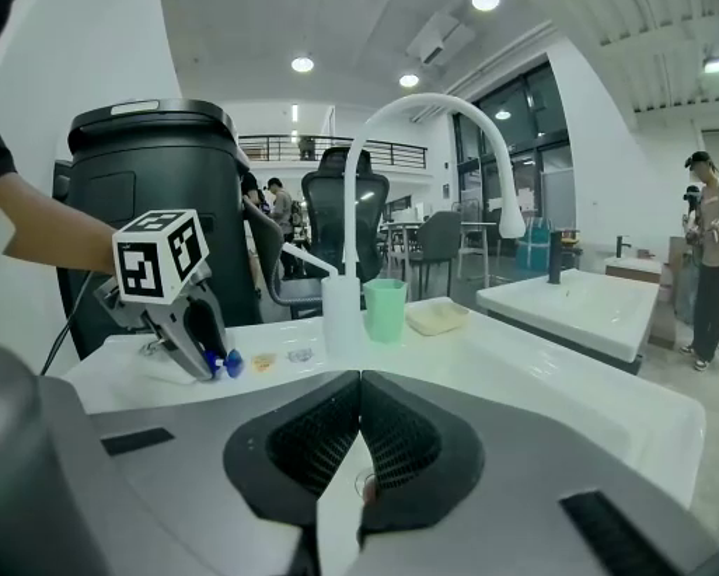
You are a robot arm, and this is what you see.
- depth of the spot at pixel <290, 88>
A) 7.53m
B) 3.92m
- B)
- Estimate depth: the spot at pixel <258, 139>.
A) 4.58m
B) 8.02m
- A)
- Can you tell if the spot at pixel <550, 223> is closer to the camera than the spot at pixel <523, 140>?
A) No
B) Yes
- B)
